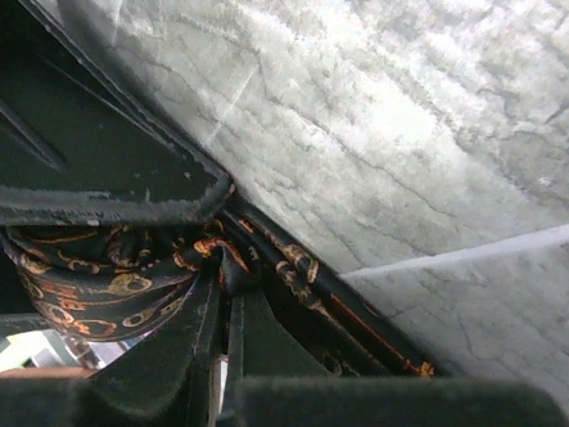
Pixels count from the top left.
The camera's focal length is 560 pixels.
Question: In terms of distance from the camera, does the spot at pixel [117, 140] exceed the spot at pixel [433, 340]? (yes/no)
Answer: yes

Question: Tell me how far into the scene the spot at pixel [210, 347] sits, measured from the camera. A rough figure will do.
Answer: 9 cm

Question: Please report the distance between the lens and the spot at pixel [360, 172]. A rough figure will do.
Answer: 9 cm

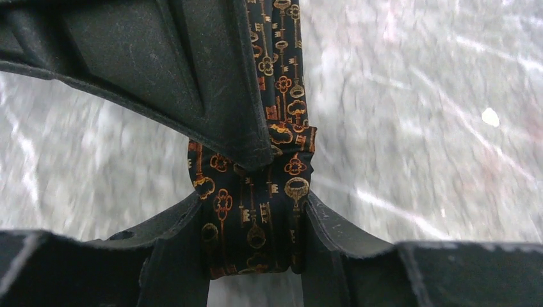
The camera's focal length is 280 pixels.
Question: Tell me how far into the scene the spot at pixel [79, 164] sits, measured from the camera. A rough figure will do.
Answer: 17 cm

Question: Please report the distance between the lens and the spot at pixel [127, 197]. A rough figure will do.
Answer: 16 cm

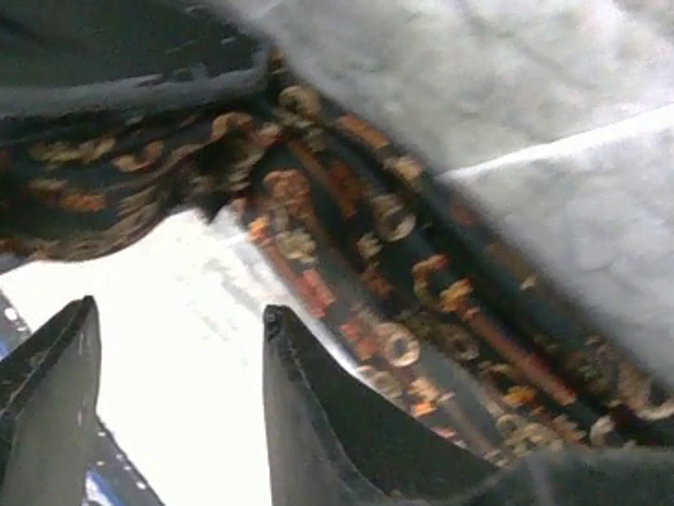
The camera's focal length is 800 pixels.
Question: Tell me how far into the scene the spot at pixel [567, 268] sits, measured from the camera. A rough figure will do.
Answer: 13 cm

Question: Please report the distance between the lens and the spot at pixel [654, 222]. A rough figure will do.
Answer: 12 cm

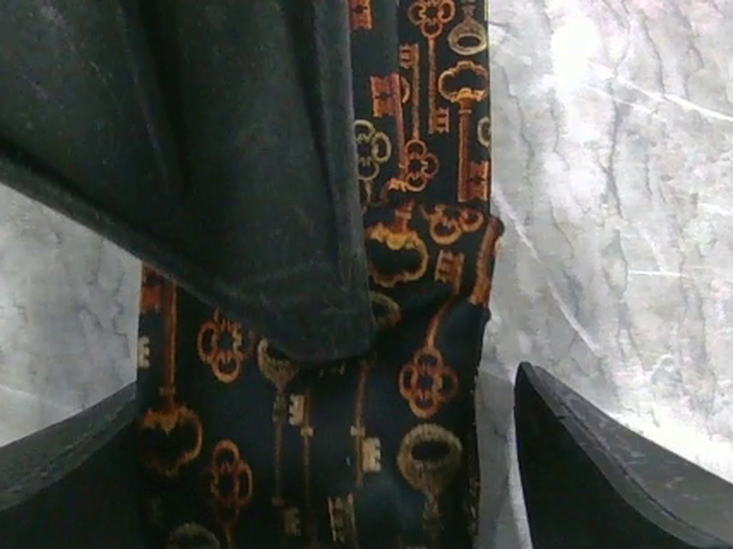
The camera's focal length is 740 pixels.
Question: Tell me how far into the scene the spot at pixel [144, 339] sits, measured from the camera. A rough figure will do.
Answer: 12 cm

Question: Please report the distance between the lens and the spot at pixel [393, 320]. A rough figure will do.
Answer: 12 cm

